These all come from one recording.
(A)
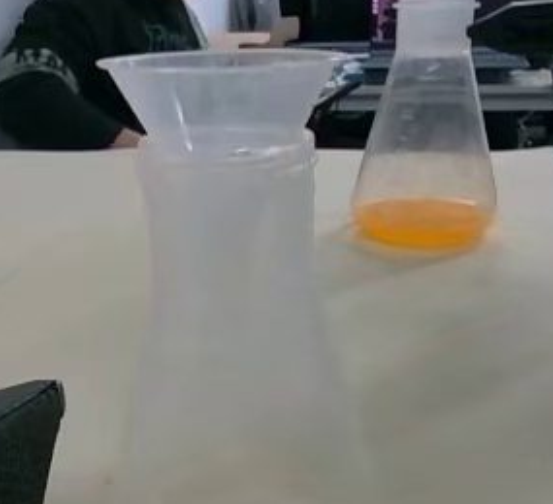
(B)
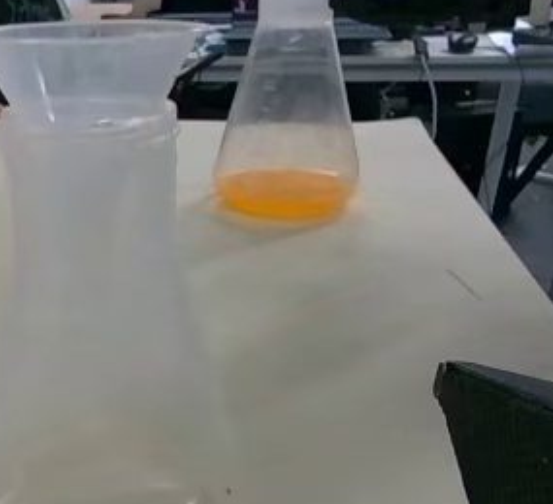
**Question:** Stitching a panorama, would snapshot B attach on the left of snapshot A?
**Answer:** No

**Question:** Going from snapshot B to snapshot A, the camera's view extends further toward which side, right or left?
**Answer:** Left

